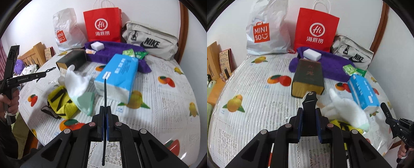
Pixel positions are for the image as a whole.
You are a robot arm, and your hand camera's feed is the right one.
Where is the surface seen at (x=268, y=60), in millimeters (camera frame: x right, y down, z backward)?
(-197, -116, -332)

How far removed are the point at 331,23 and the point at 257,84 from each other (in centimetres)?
46.6

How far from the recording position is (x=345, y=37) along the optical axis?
0.41 meters

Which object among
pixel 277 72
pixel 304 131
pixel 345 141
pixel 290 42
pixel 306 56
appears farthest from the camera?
pixel 290 42

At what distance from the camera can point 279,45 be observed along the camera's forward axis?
13.70 inches

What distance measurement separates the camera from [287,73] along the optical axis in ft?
0.95

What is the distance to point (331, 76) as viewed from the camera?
12.46 inches

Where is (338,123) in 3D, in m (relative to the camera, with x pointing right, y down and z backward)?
(0.066, 0.092, -0.165)

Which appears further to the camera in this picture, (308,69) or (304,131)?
(308,69)

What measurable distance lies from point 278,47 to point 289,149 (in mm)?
411

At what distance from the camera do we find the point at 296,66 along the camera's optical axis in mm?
288

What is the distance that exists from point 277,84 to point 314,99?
156 millimetres

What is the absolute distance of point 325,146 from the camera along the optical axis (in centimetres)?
14.0

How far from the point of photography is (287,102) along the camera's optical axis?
20.7cm

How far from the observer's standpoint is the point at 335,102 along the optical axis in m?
0.18

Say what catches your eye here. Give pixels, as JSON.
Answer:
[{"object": "plain white wall", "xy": [356, 14]}]

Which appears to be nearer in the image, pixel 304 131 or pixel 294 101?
pixel 304 131

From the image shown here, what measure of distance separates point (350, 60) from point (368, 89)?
11.47 inches
